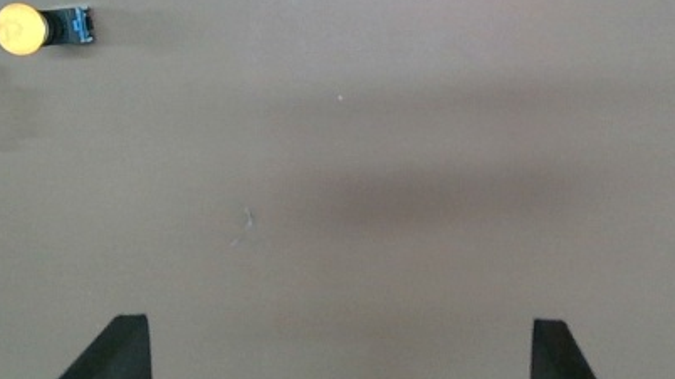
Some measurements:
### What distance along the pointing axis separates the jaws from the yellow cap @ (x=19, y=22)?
33.6 cm in the pointing direction.

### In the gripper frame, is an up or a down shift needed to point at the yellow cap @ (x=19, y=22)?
It's up.

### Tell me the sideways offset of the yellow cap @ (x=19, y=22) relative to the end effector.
26.5 cm left or so.

